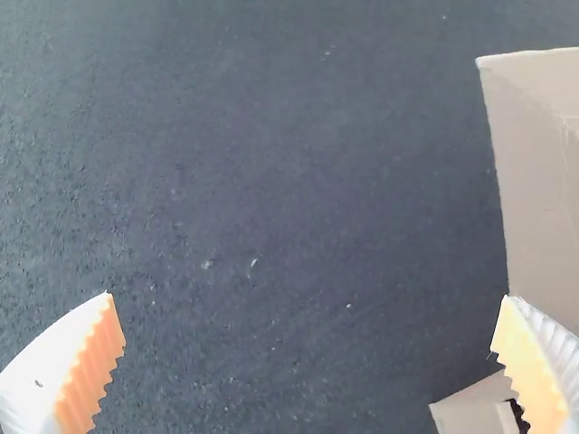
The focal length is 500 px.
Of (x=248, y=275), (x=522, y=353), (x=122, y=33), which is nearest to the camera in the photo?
(x=522, y=353)

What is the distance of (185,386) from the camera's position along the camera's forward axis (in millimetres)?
243

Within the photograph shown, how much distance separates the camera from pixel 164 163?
284 mm

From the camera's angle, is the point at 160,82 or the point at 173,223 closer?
the point at 173,223

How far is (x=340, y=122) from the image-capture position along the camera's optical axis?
30.6 centimetres

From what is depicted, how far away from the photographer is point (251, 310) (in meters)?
0.261

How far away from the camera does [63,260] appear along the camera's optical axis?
25.7 centimetres

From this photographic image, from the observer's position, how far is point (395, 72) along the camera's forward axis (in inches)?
12.80

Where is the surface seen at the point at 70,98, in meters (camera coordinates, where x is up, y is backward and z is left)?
(0.087, -0.293, 0.165)

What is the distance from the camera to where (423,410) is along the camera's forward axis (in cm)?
25.3

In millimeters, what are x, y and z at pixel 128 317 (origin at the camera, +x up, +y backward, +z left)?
(-50, -251, 100)

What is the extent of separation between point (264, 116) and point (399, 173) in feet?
0.294

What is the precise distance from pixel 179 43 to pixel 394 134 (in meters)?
0.160

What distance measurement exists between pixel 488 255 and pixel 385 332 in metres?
0.081

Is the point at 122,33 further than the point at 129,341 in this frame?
Yes

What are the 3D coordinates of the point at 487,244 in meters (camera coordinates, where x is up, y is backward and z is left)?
(-0.011, -0.290, -0.107)

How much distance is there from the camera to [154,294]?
258mm

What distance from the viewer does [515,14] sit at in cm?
36.7

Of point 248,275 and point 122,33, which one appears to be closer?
point 248,275

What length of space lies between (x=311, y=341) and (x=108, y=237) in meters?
0.129

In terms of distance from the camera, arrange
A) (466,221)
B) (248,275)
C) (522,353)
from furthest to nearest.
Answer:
1. (466,221)
2. (248,275)
3. (522,353)

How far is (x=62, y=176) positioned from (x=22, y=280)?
0.231ft

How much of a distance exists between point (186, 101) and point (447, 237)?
0.595ft
